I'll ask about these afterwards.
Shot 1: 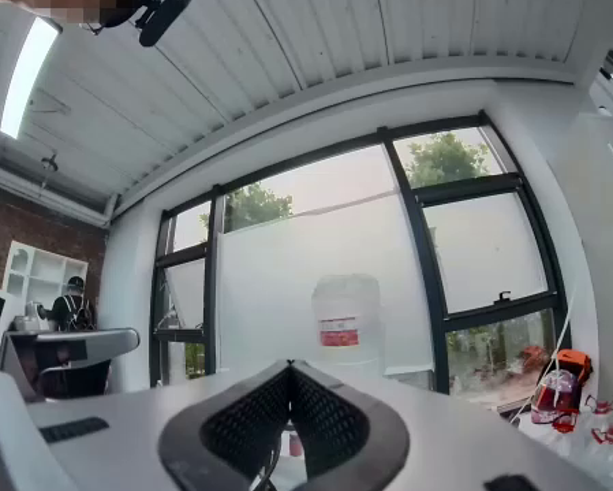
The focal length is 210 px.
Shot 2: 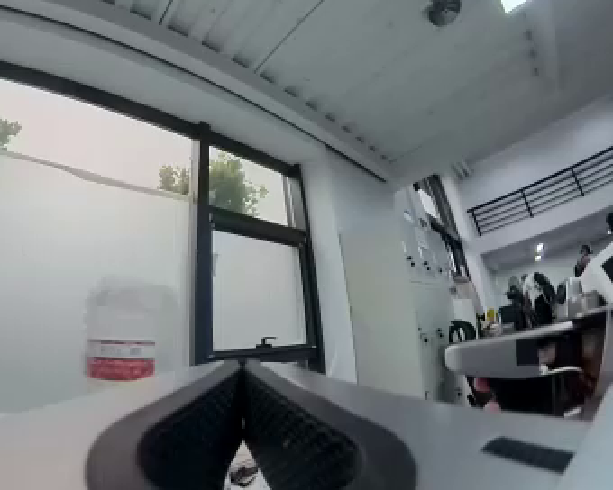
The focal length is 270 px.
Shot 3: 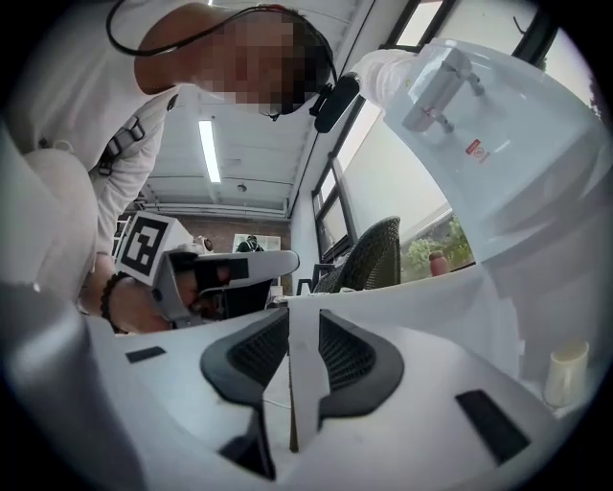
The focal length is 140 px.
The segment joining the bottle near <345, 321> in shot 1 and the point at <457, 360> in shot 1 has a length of 981 mm.
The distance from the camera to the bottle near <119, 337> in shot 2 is 527 mm.
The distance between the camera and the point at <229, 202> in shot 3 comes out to 3323 mm.
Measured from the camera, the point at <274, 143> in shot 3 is 2127 mm away.
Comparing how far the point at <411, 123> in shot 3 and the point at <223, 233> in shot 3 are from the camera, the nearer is the point at <411, 123> in shot 3.
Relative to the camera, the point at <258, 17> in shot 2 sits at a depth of 1256 mm.
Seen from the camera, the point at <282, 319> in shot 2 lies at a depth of 1714 mm.
